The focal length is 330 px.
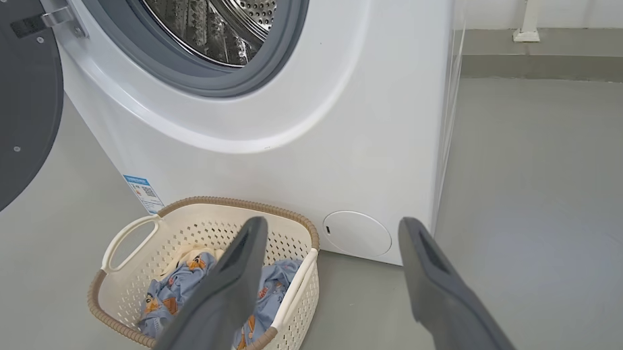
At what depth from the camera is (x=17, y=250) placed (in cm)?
73.7

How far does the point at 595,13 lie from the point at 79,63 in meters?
1.306

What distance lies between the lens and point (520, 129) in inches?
29.51

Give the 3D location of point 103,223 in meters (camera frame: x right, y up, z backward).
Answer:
(-0.462, -0.107, -0.753)

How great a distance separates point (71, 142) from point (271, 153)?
0.986 meters

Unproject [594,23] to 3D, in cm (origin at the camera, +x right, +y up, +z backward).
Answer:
(85.6, 45.9, -95.7)

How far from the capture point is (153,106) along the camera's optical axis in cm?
50.3

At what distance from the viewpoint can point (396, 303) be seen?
1.590 feet

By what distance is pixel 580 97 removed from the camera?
0.807 m

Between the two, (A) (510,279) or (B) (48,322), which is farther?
(B) (48,322)

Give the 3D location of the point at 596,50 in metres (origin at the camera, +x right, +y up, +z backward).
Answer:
(0.769, 0.338, -0.856)

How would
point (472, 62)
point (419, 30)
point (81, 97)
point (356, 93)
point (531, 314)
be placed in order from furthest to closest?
point (472, 62) > point (81, 97) > point (531, 314) > point (356, 93) > point (419, 30)

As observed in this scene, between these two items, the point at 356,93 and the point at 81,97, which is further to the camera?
the point at 81,97

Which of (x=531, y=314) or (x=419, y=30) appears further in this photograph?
(x=531, y=314)

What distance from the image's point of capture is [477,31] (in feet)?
3.430

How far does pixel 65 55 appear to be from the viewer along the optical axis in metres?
0.479

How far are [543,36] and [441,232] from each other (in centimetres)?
80.9

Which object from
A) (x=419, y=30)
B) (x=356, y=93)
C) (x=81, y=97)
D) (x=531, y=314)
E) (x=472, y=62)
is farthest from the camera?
(x=472, y=62)

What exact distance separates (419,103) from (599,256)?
0.410 meters

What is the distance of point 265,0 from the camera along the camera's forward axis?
26.23 inches

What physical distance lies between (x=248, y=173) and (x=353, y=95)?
0.219 metres

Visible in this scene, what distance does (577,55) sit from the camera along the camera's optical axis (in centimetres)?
84.6

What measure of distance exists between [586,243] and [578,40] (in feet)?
2.382
